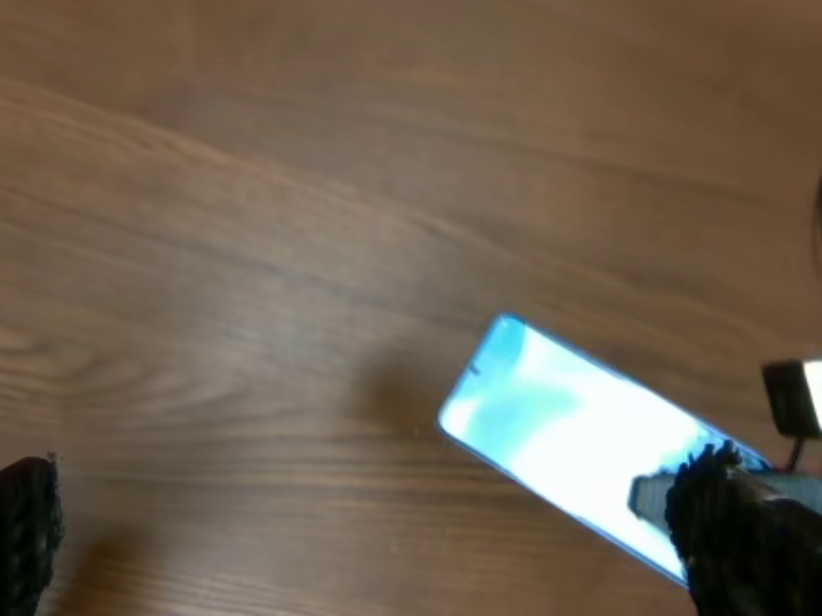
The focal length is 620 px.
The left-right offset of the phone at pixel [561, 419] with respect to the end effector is 10.9 cm right.
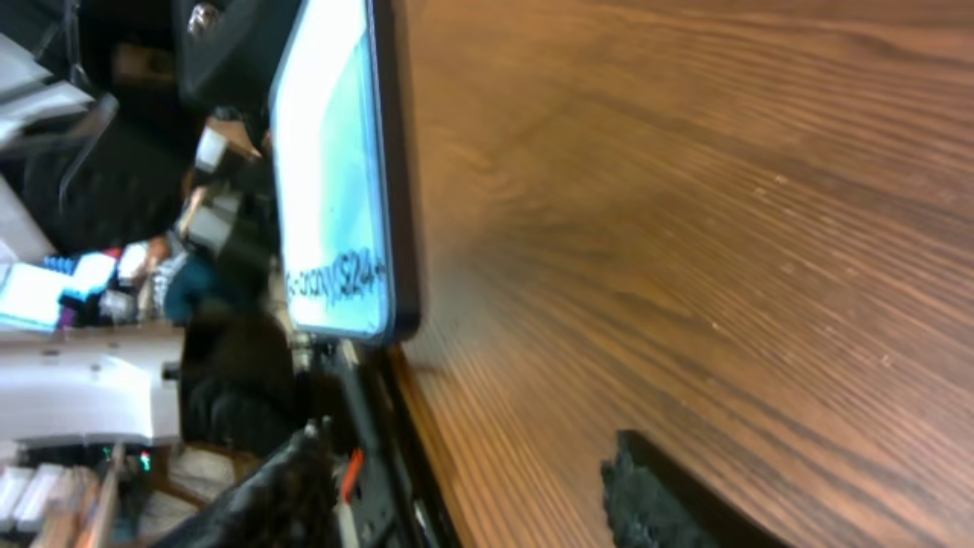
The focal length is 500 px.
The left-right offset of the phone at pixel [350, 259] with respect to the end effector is 2.7 cm left.
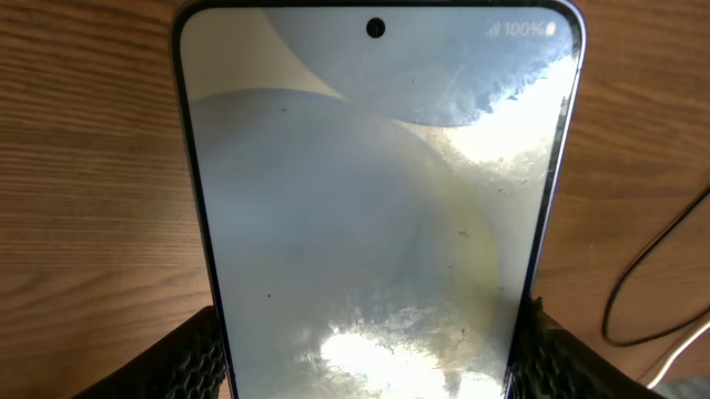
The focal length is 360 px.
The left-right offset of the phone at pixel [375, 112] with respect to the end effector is 0.5 cm right.
